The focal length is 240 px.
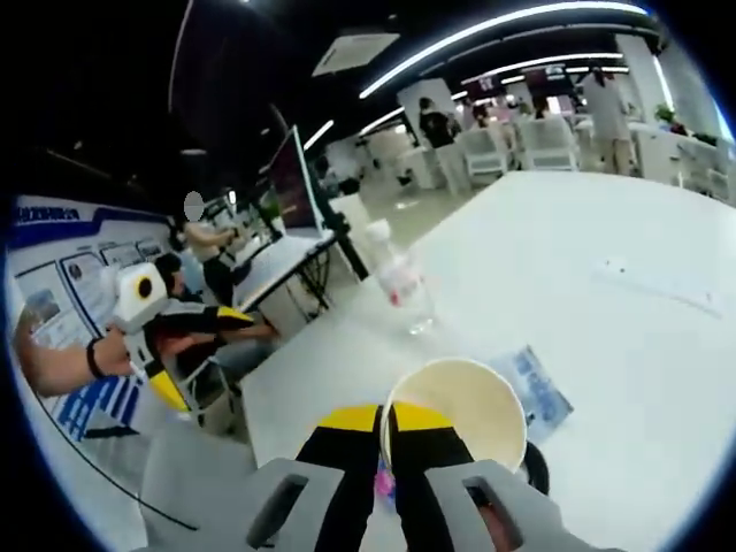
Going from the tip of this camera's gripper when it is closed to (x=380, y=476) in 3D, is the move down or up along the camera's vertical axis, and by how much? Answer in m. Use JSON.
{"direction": "down", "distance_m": 0.129}

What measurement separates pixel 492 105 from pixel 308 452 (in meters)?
3.544

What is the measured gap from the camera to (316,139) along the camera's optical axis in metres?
4.328

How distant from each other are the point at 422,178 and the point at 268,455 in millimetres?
3677

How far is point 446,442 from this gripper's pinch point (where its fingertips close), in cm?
6.0

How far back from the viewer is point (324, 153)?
14.759 ft

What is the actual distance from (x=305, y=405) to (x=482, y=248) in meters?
0.451

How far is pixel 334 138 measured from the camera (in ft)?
14.469

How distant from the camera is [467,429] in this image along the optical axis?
102 millimetres

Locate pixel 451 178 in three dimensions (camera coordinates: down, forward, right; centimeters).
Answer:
(-144.3, 284.0, 94.6)

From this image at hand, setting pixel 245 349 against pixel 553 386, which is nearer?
pixel 553 386

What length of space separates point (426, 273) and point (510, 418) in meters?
0.421

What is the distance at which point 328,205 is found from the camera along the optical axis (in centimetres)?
60.7

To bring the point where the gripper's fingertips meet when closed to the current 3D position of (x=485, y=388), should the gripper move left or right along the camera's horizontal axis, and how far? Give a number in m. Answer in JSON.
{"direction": "right", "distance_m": 0.041}

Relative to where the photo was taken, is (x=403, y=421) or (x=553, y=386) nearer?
(x=403, y=421)

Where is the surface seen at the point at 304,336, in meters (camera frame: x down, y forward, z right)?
(0.100, 0.510, -0.161)

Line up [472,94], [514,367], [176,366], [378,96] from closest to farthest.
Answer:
[514,367] < [176,366] < [472,94] < [378,96]

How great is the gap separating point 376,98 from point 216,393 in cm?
544.8

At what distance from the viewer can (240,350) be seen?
3.693 feet

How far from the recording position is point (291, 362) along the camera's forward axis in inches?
17.75

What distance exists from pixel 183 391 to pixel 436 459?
1.547 m

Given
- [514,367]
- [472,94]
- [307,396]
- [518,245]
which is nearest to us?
[514,367]

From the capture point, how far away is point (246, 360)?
1.127 meters

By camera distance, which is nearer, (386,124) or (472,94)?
(472,94)

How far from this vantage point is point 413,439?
73mm

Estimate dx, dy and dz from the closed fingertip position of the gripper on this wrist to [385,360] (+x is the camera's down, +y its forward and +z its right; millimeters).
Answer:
(50, 229, 0)

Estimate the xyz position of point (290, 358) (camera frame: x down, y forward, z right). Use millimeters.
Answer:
(139, 465, -179)
